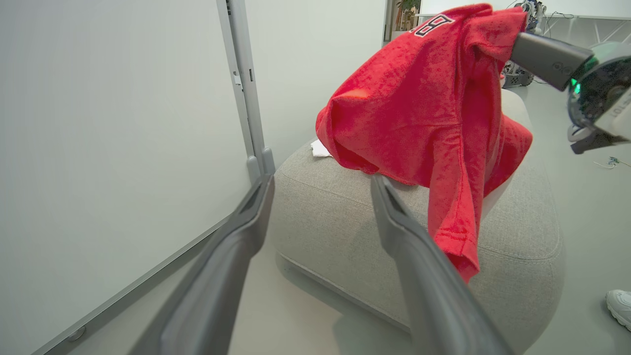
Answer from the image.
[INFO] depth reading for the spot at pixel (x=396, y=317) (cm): 45.8
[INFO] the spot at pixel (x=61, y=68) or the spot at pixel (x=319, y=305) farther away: spot at pixel (x=319, y=305)
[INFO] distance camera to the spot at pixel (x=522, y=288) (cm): 32.5
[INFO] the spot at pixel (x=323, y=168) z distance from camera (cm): 50.6
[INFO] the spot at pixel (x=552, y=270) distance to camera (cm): 32.2
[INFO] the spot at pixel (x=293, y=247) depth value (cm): 55.7
